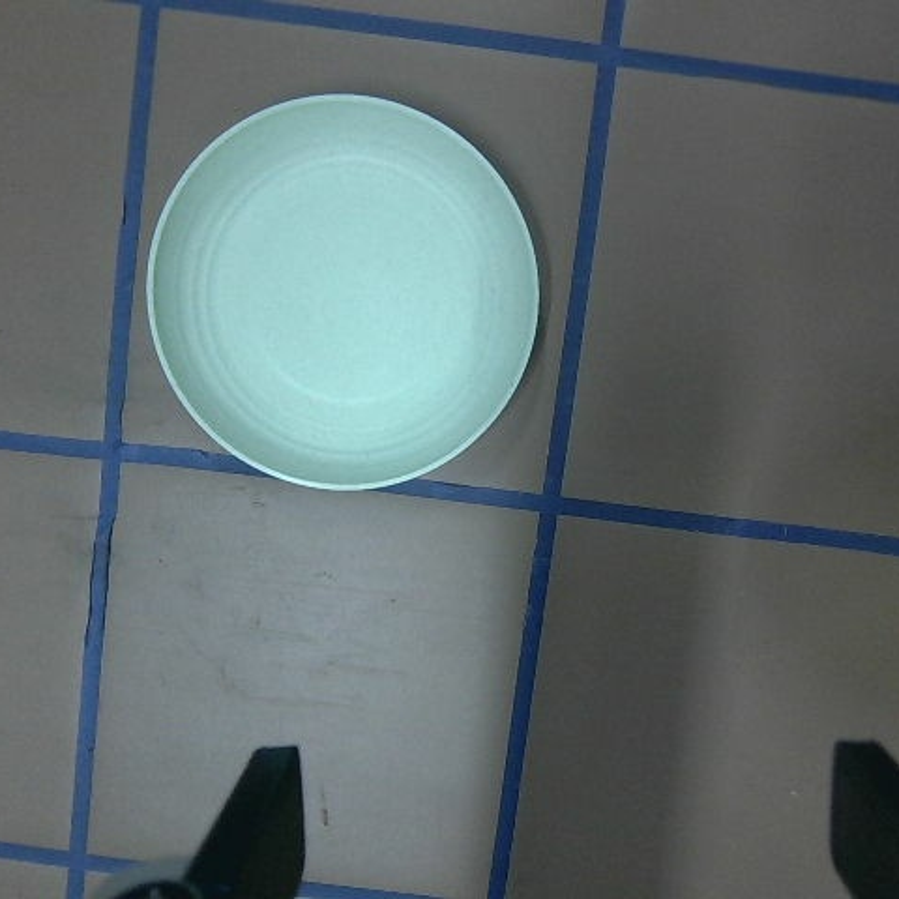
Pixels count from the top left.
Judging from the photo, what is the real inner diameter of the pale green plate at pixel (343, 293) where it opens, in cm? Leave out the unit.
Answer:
19.1
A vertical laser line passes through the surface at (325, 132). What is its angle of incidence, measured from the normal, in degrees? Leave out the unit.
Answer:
45
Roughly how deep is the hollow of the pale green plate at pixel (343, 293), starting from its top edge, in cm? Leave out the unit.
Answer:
2.2
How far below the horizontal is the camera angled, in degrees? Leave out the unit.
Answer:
84
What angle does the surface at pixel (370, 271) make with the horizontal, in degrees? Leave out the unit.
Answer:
0
